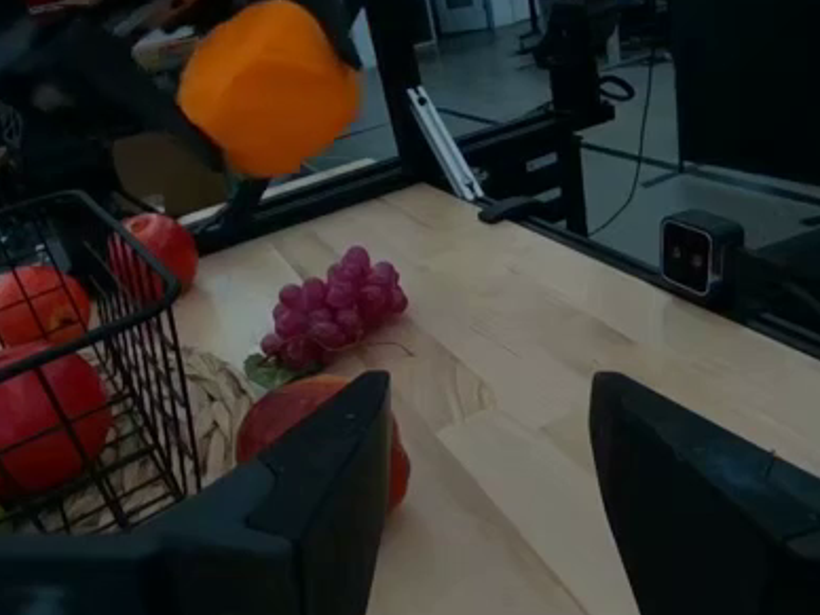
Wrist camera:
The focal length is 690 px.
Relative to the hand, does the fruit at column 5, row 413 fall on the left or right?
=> Left
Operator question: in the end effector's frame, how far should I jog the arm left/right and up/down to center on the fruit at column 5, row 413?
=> Left 9.4 in, down 5.0 in
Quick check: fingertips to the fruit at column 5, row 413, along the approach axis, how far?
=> 8.4 in
